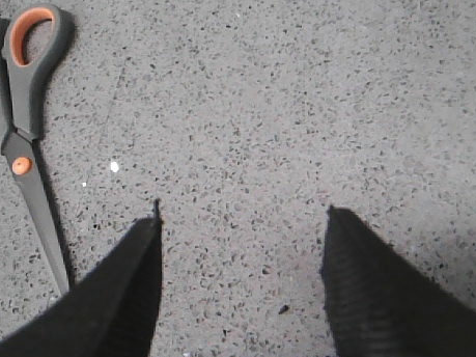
Q: Estimate the distance from the fingertips to the scissors seen at (12, 129). Answer in cm.
A: 21.5
